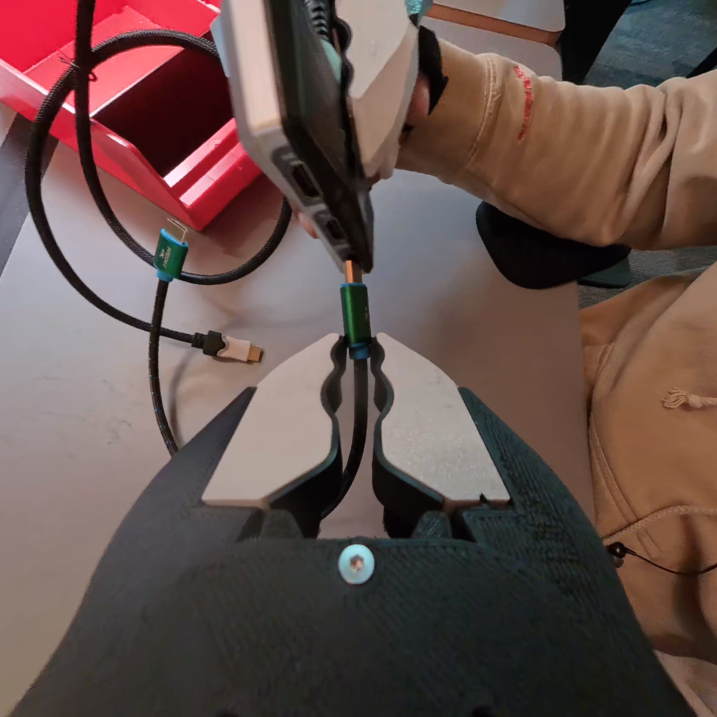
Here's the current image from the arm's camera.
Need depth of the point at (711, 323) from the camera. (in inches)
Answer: 9.2 inches.
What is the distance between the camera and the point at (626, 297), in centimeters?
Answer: 34.6 centimeters.
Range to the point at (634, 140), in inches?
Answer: 9.9 inches.
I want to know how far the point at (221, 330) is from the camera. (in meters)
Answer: 0.280 meters.
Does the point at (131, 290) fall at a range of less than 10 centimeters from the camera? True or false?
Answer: False.
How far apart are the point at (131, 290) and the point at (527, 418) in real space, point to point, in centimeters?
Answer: 39.4 centimeters.
